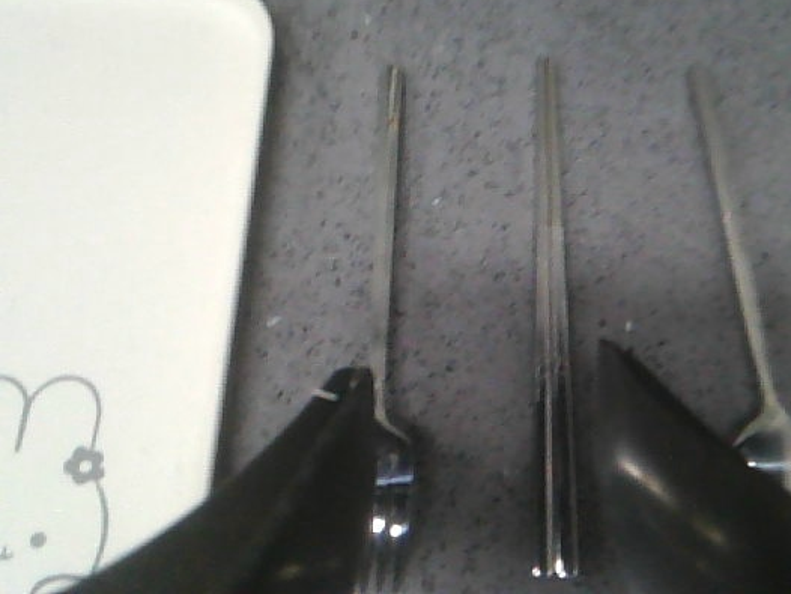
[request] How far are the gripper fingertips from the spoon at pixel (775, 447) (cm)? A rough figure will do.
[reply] 17 centimetres
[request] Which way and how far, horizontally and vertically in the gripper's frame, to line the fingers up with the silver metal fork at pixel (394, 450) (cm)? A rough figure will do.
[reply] left 3 centimetres, down 7 centimetres
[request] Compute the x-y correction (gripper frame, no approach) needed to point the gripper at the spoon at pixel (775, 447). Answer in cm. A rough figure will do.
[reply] right 9 centimetres, down 9 centimetres
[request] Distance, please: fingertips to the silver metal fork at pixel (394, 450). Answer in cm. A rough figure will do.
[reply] 12 centimetres
